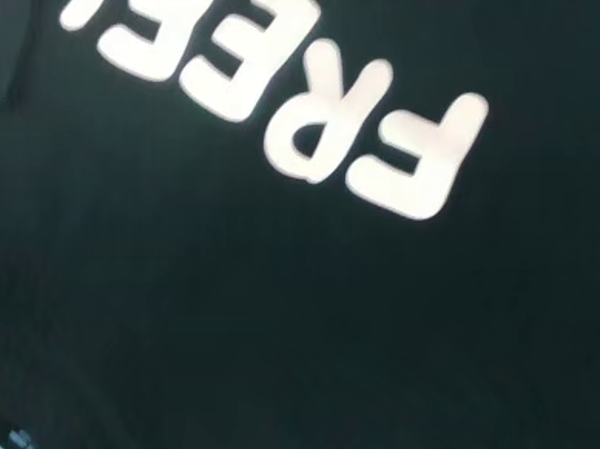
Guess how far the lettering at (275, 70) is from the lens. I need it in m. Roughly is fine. Approx. 0.33 m
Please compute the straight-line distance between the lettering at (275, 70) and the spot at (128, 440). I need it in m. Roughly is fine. Approx. 0.13 m
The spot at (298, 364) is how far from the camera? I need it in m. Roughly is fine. Approx. 0.29 m
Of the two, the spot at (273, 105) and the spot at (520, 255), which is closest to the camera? The spot at (520, 255)
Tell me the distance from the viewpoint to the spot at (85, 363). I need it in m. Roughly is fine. Approx. 0.32 m
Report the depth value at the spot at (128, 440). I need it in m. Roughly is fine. Approx. 0.30 m
